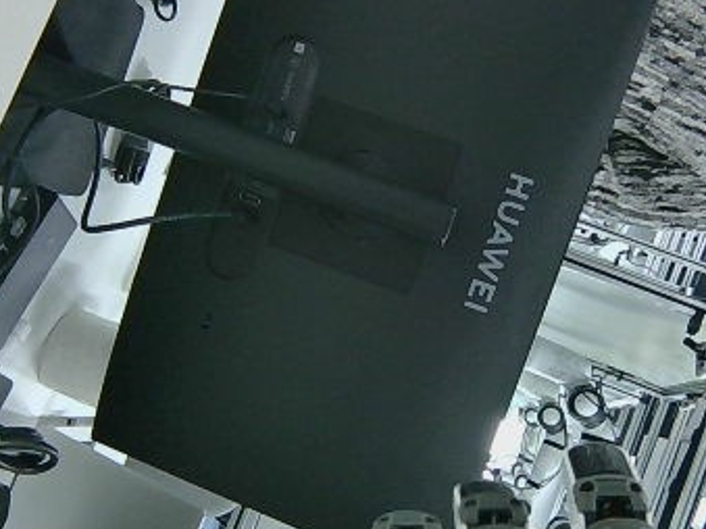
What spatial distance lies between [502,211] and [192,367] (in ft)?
0.904

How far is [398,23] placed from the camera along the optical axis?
0.736 meters

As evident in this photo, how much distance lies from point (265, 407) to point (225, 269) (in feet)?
0.368

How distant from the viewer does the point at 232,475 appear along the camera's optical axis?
0.772 meters

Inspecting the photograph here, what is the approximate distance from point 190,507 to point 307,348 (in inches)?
8.16

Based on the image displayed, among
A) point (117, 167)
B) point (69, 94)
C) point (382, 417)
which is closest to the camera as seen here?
point (69, 94)

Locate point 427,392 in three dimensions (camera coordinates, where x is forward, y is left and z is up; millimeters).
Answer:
(725, -57, -97)

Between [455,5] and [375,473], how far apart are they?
359 millimetres

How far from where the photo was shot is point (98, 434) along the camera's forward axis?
81.0cm

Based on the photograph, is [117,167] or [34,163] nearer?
[34,163]

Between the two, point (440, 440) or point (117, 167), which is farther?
point (117, 167)

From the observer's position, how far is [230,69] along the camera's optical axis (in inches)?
30.35

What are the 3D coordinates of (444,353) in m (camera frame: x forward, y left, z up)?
(0.722, -0.069, -0.067)

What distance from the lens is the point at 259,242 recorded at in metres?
0.759

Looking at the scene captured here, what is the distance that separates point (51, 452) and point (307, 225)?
0.862ft

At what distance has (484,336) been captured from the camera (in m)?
0.715

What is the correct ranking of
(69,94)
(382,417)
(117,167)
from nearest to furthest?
1. (69,94)
2. (382,417)
3. (117,167)

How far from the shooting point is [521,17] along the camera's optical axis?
2.343 ft

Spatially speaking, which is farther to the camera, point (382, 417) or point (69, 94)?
point (382, 417)

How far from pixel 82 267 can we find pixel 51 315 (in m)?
0.055

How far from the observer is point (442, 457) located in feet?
2.379

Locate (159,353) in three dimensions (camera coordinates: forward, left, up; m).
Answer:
(0.788, 0.155, -0.072)

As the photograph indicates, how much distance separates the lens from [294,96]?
2.479ft
